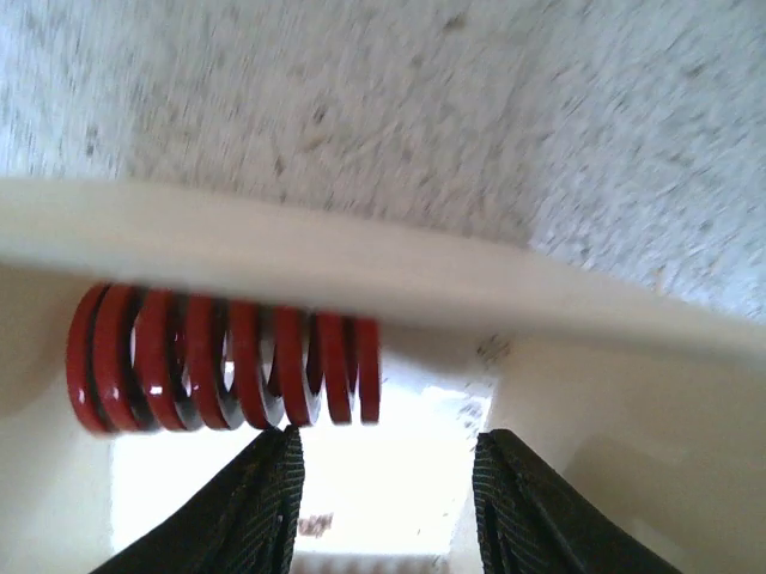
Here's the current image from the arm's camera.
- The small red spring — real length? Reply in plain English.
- Estimated 2.4 inches.
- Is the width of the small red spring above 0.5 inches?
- Yes.
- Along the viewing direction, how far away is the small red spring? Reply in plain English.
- 3.4 inches from the camera.
